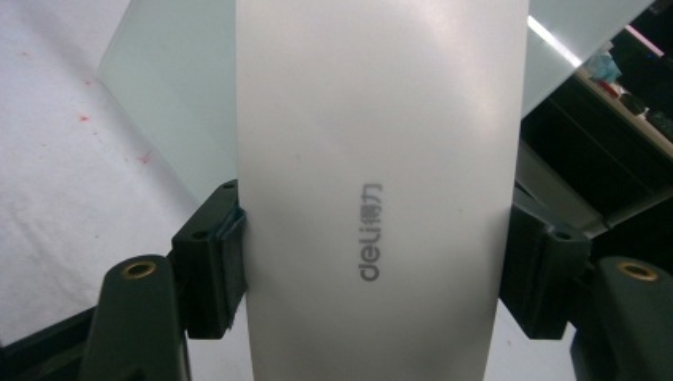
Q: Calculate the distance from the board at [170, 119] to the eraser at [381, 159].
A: 18.1 cm
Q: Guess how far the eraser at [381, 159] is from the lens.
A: 7.7 cm
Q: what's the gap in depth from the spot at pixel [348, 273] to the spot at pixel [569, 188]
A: 125.7 cm
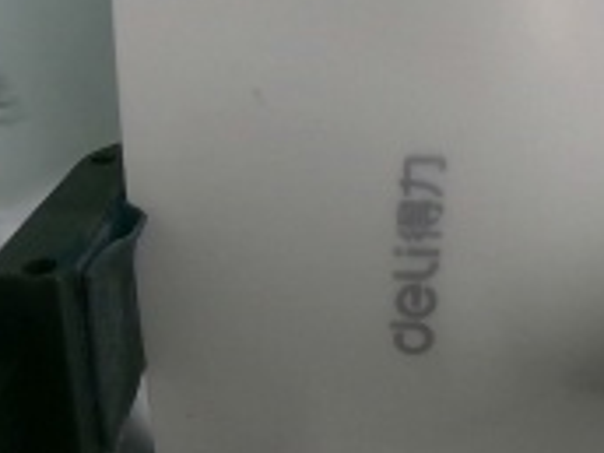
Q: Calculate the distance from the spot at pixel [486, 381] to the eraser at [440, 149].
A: 2.8 cm
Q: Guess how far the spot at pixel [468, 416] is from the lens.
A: 9.1 cm
